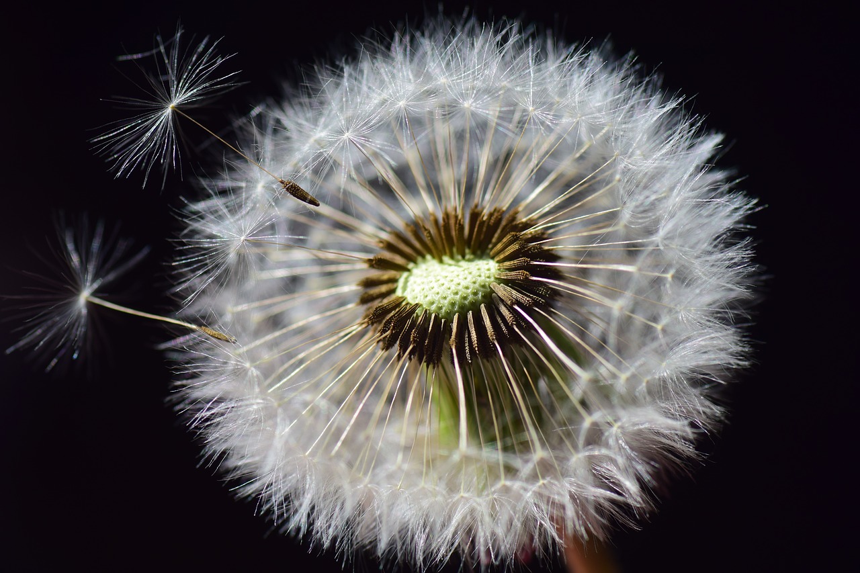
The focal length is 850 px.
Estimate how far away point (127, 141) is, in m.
0.063
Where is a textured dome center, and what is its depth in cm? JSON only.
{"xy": [448, 284], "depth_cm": 6.1}
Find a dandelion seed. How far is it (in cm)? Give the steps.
Pixel: (83, 293)
Edges: (6, 349), (147, 251)
Size in the image = √((147 − 6)² + (349 − 251)²) = 172 px
Actual size ≈ 1.4 cm
Depth = focal length × actual size ÷ size in the image = 850 × 1.4 ÷ 172 = 6.9 cm
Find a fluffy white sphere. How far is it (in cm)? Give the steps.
Pixel: (510, 353)
Edges: (205, 434), (716, 146)
Size in the image = √((716 − 205)² + (434 − 146)²) = 587 px
Actual size ≈ 4.3 cm
Depth = focal length × actual size ÷ size in the image = 850 × 4.3 ÷ 587 = 6.2 cm
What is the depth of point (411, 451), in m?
0.062
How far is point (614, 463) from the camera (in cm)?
5.7
